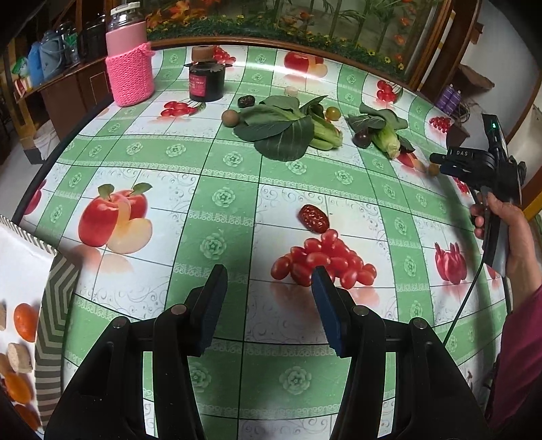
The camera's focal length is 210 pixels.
Calculate the distance from the wrinkled red date at 313,218 to the spot at 378,149. 210 mm
I'd like to know the distance between the black jar at 206,79 and the dark plum at 362,138. 243 mm
In terms of distance from the camera, does the greenish tomato at 333,112 exceed the brown fruit at 231,117? yes
the wrinkled red date at 313,218 or the dark plum at 362,138 nearer to camera the wrinkled red date
From the camera, how far is the spot at 114,171? 181 mm
Could you estimate how far the pink-sleeved jar at 129,68 is from the camera? 196 mm
What's the distance from my viewpoint to the black jar at 206,79? 243 mm
Length of the straight line joining the pink-sleeved jar at 129,68 and the brown fruit at 231,117? 196 mm
